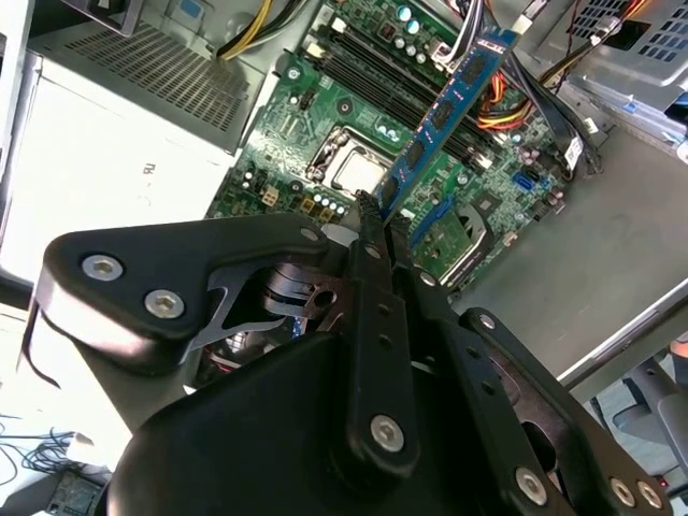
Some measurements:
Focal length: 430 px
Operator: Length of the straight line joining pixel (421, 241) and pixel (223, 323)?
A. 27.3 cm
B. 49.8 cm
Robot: A. 27.3 cm
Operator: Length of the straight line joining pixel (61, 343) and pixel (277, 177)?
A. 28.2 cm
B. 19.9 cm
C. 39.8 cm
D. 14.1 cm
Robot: A. 28.2 cm
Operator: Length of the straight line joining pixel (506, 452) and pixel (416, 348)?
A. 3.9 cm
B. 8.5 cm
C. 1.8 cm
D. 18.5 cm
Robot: A. 3.9 cm
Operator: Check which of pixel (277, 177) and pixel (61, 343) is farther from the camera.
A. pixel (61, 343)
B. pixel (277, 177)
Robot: B. pixel (277, 177)
